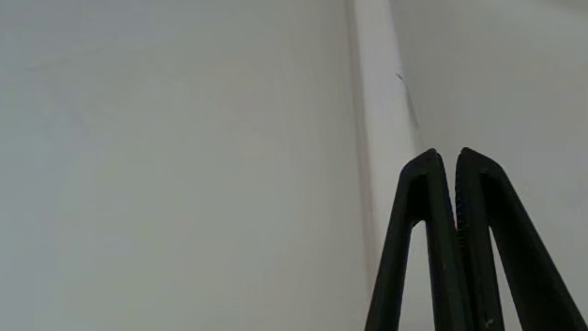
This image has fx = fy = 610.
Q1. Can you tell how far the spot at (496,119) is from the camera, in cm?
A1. 35.4

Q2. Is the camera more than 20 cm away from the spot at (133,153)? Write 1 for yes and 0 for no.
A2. 1

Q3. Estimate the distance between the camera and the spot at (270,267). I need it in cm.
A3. 29.1

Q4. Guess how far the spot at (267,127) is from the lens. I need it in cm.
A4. 35.5

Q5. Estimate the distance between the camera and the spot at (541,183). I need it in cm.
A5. 31.7

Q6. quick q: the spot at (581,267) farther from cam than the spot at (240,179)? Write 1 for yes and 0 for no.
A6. 0

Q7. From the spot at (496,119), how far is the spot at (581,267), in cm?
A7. 11.0

